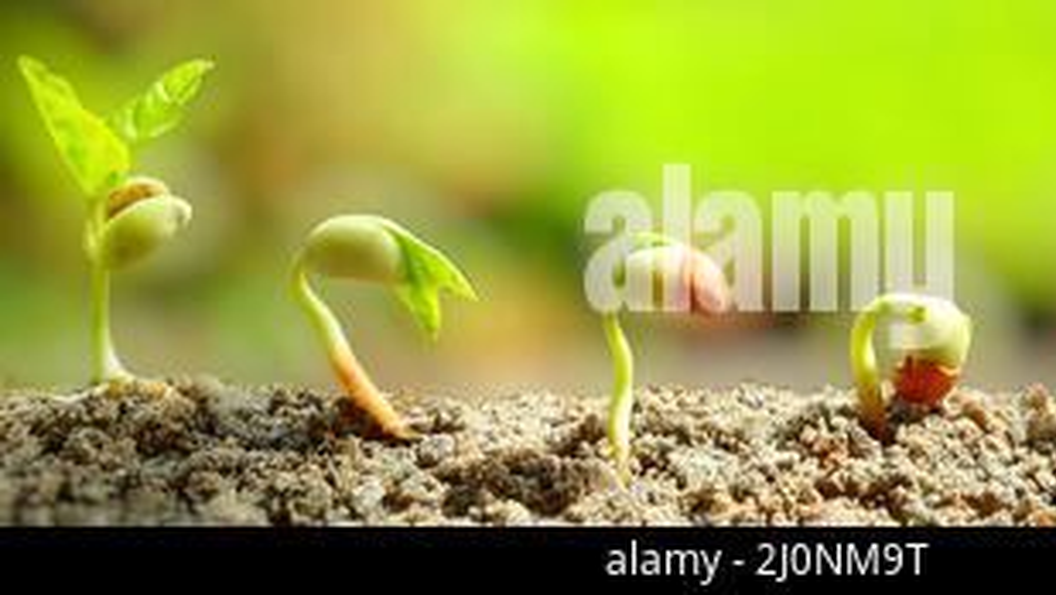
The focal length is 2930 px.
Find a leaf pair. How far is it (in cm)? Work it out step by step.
Location: (117, 131)
Edge pixels: (49, 131), (196, 94)
Size in pixels = √((196 - 49)² + (131 - 94)²) = 152 px
Actual size ≈ 3.0 cm
Depth = focal length × actual size / size in pixels = 2930 × 3.0 / 152 = 57.8 cm
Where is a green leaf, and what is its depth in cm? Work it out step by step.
Location: (76, 131)
Edge pixels: (25, 56), (114, 186)
Size in pixels = √((114 - 25)² + (186 - 56)²) = 158 px
Actual size ≈ 3.1 cm
Depth = focal length × actual size / size in pixels = 2930 × 3.1 / 158 = 57.5 cm
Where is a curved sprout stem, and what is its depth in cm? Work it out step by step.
Location: (100, 299)
Edge pixels: (93, 200), (107, 381)
Size in pixels = √((107 - 93)² + (381 - 200)²) = 182 px
Actual size ≈ 3.7 cm
Depth = focal length × actual size / size in pixels = 2930 × 3.7 / 182 = 59.6 cm
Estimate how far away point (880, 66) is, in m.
0.713
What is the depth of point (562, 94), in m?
0.710
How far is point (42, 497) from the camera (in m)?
0.545
